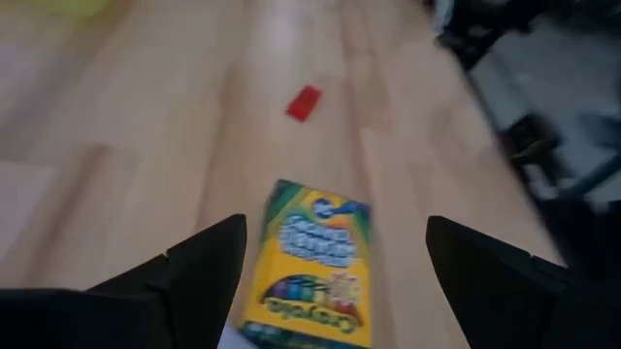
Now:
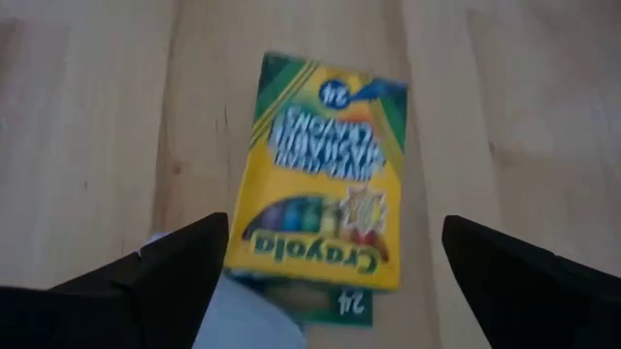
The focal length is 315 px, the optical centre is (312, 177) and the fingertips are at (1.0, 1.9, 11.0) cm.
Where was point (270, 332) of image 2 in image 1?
out of view
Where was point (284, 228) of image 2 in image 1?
[289, 297]
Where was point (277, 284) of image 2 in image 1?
[277, 348]
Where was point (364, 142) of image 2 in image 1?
[343, 242]
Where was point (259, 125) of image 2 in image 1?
[271, 225]
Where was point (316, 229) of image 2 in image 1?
[311, 299]
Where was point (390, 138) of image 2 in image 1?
[361, 239]
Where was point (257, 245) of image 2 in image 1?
[270, 308]
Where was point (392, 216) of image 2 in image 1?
[364, 294]
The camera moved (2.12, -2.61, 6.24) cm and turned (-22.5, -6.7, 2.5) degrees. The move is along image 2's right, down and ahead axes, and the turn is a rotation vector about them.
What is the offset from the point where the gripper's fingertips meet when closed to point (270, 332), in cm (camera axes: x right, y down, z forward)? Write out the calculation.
Match in image 1: out of view, so can't triangulate
Estimated depth ≈ 12.8 cm
Right of the camera = (x - centre x) · depth / focal length = (270 - 312) · 12.8 / 315 = -1.7 cm
Down from the camera = (y - centre y) · depth / focal length = (332 - 177) · 12.8 / 315 = 6.3 cm
Offset = (right, down, depth) - fingertips = (-1.7, 6.3, 12.8) - (1.0, 1.9, 11.0) = (-2.7, 4.4, 1.8) cm
If I closed now, would that point be between the fingertips? no
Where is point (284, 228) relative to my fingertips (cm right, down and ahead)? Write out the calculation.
Match in image 1: (289, 297)
Lens distortion: small
With the camera's turn undone = (289, 297) rotated by (22.5, 6.7, -2.5) degrees = (329, 168)
Disparity in y = 168 - 228 = -60 px
Pixels from centre = 168 - 177 = -9 px
Depth = (focal length · move down - pixels from centre · move ahead) / disparity = (315 · (-2.61) - (-9) · 6.24) / (-60) = (-822.15 - (-56.16)) / (-60) = -765.99 / (-60) = 12.8 cm
Right of the camera = (x - centre x) · depth / focal length = (284 - 312) · 12.8 / 315 = -1.1 cm
Down from the camera = (y - centre y) · depth / focal length = (228 - 177) · 12.8 / 315 = 2.1 cm
Offset = (right, down, depth) - fingertips = (-1.1, 2.1, 12.8) - (1.0, 1.9, 11.0) = (-2.1, 0.2, 1.8) cm
If I closed now, would that point be between the fingertips? no
